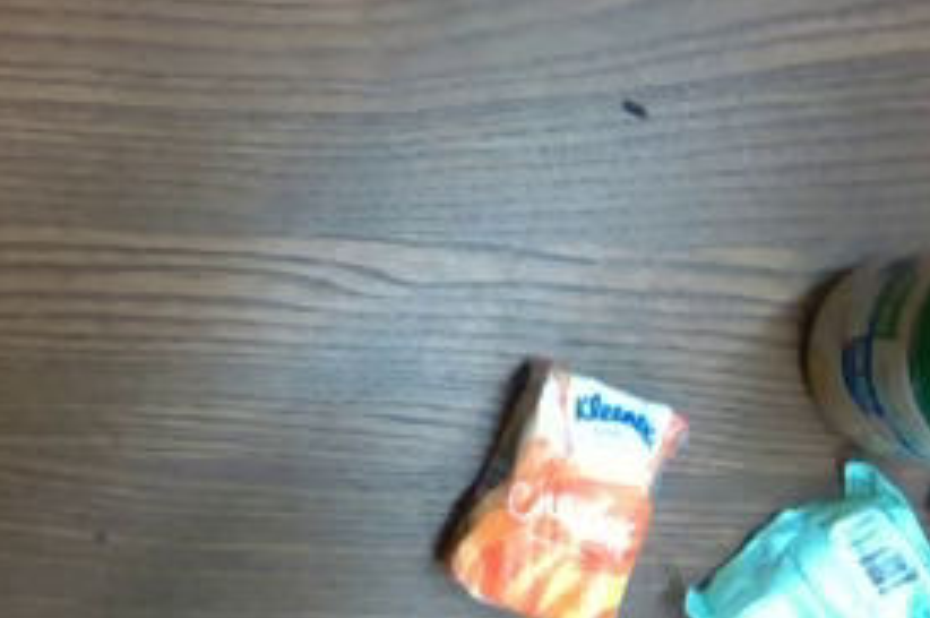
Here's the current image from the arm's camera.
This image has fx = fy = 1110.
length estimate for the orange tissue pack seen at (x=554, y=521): 72 millimetres
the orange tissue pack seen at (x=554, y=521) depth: 327 millimetres
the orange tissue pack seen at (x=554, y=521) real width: 50 millimetres
